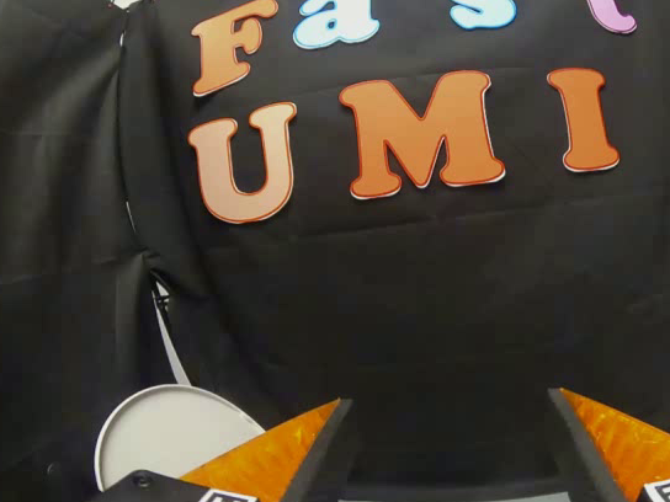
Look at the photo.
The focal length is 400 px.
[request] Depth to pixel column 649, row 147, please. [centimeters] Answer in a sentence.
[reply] Looking through the camera, pixel column 649, row 147 is about 82.6 cm away.
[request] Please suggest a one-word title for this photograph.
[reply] Lettering
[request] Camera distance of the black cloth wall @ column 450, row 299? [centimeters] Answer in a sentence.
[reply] The black cloth wall @ column 450, row 299 appears at a camera distance of 100.8 cm.
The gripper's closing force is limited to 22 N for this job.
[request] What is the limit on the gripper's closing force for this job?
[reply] The gripper's closing force is limited to 22 N.
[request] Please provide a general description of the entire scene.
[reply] A dark backdrop with visible creases fills most of the view, and large colourful cut-out letters are attached to its upper part. A round, pale object is visible at the lower left. Two gripper fingers with orange surfaces extend into the frame from the bottom.
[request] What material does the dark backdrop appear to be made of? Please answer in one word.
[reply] Fabric
